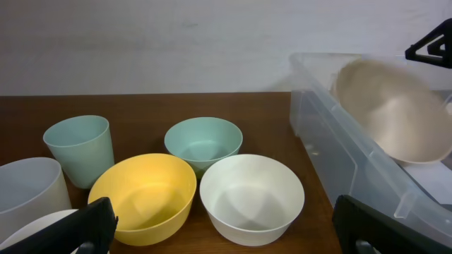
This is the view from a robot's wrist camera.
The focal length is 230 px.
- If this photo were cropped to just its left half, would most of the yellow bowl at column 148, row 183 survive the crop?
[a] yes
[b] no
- [a] yes
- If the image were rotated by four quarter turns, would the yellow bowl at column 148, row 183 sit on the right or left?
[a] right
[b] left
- [b] left
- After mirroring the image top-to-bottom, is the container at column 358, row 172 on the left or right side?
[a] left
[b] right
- [b] right
